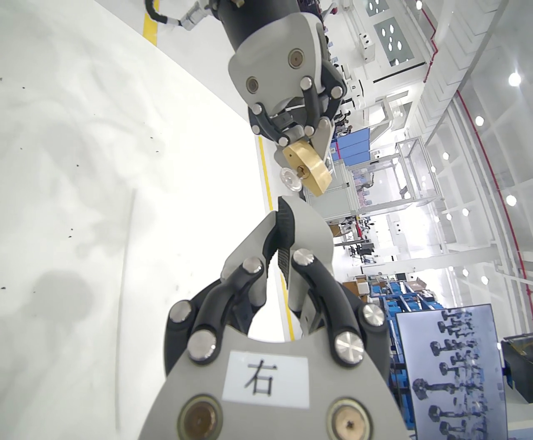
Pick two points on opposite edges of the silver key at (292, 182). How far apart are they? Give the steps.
Physical size ≈ 2.4 cm
Edges: (281, 169), (300, 191)
Size in the image = sqrt((300 - 281)^2 + (191 - 169)^2) = 29 px
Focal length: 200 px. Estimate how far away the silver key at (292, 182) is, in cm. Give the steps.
Distance from the camera = focal length * physical size / size in the image = 200 * 2.4 / 29 = 16.6 cm
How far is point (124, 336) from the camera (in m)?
0.221
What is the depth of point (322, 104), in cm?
14.3
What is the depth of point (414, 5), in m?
4.542
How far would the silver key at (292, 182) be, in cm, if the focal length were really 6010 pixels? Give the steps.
Distance from the camera = focal length * physical size / size in the image = 6010 * 2.4 / 29 = 497.4 cm
